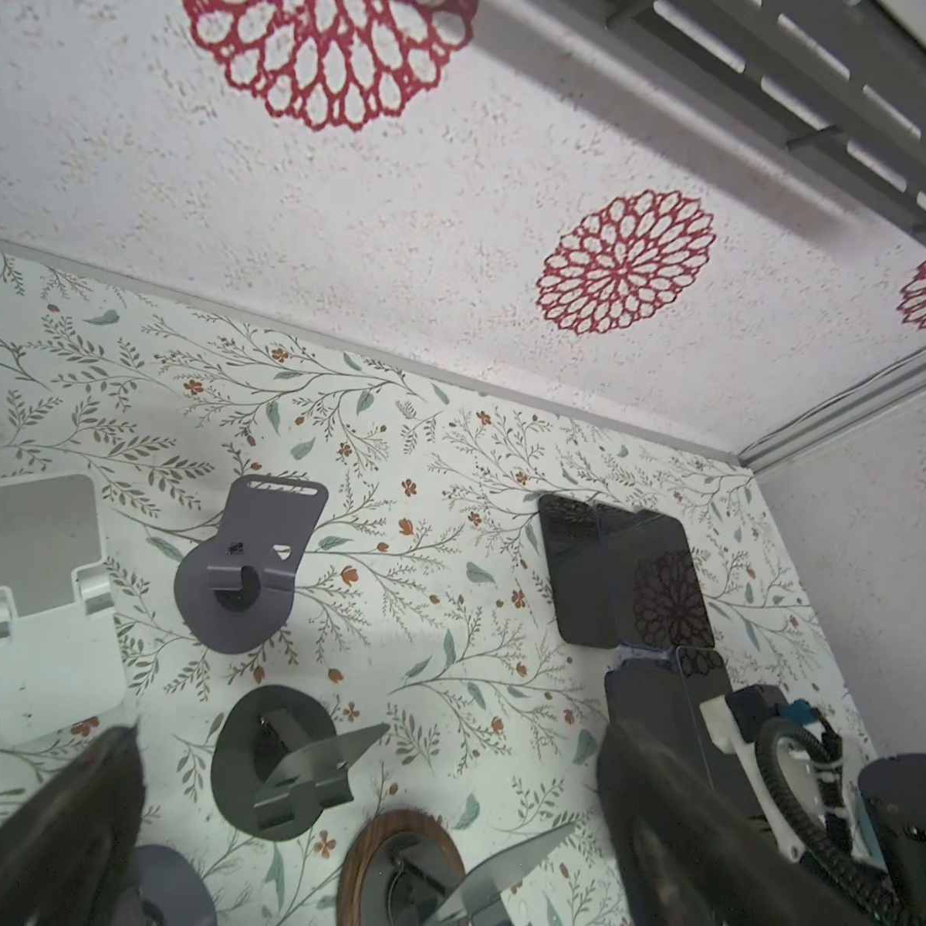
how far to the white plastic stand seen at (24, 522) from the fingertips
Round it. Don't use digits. Twenty-three centimetres.
